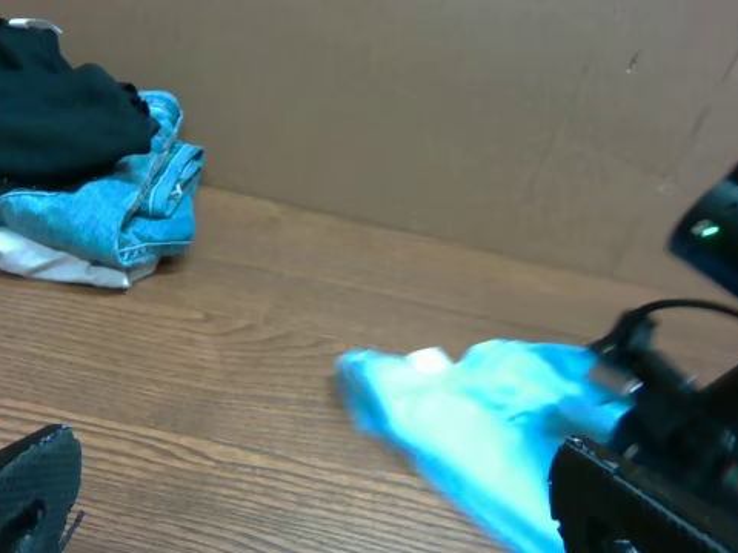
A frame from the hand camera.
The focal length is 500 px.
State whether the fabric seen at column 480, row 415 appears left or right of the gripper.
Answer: right
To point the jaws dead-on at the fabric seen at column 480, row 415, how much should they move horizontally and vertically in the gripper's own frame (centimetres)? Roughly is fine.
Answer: right by 12 cm, down by 17 cm
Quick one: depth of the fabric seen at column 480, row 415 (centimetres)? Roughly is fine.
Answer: ~36 cm
